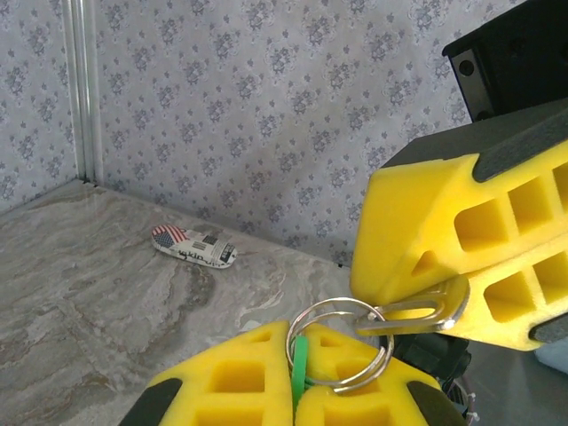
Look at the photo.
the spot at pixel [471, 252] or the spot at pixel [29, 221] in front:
The spot at pixel [471, 252].
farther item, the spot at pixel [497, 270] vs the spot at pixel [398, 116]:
The spot at pixel [398, 116].
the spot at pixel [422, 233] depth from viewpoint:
3.0 in.
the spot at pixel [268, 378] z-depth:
2.6 in.
